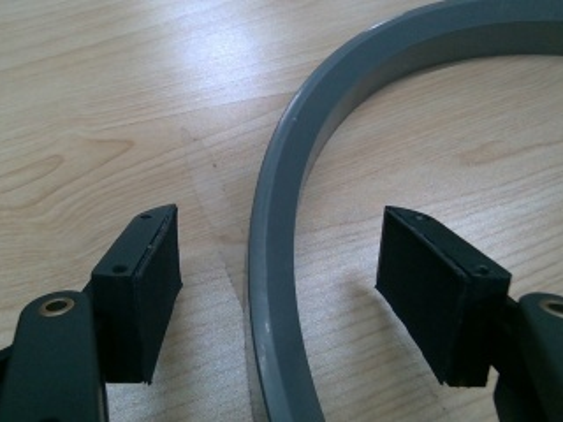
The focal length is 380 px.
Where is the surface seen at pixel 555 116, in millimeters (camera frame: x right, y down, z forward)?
(106, -37, 159)

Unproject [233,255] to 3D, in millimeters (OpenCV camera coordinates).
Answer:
(-15, 14, 116)

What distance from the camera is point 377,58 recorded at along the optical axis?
0.144 metres

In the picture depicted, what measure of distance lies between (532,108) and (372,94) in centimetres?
6.3

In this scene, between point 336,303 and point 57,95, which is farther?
point 57,95

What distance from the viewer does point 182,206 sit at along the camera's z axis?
0.124 metres

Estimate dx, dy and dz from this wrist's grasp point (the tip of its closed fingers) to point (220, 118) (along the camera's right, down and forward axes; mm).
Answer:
(-22, -43, 33)

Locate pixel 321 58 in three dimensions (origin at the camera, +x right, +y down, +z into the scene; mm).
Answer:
(17, -67, 170)

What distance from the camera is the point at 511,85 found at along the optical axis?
0.551ft

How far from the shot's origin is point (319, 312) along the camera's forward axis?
0.109 m

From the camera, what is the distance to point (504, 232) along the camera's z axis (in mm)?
128

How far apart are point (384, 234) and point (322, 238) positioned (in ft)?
0.094

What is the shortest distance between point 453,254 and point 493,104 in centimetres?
11.3

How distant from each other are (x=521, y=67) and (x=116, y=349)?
0.194 meters

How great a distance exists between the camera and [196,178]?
0.131 m

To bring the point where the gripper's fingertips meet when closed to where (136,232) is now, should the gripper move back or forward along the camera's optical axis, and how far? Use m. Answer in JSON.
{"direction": "back", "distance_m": 0.039}

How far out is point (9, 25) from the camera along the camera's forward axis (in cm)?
17.1

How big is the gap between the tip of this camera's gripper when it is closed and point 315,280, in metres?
0.017

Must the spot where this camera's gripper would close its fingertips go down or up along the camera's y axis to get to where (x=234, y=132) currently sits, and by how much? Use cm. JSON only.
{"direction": "up", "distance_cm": 3.7}

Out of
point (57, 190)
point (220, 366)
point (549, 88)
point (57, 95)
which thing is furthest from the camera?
point (549, 88)

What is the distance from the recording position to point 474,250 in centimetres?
7.7

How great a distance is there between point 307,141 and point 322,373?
66 millimetres

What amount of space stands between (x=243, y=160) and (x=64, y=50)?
105 millimetres

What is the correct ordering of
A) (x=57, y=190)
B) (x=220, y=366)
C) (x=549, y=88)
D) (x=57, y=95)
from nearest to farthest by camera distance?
(x=220, y=366) → (x=57, y=190) → (x=57, y=95) → (x=549, y=88)

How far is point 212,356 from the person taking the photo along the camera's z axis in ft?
0.328

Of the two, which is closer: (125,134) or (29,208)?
(29,208)

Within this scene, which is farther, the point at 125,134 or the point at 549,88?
the point at 549,88
